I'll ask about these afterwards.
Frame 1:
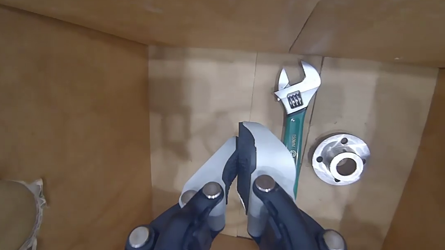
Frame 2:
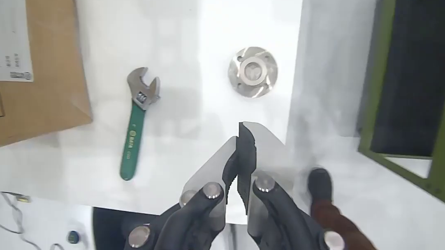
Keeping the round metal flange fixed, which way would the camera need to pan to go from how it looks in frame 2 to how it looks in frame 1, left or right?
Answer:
left
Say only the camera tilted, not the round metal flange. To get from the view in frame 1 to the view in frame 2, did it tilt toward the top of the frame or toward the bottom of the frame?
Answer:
toward the bottom of the frame
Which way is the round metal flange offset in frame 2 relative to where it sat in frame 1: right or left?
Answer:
left
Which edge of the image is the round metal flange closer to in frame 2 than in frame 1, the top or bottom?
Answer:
top
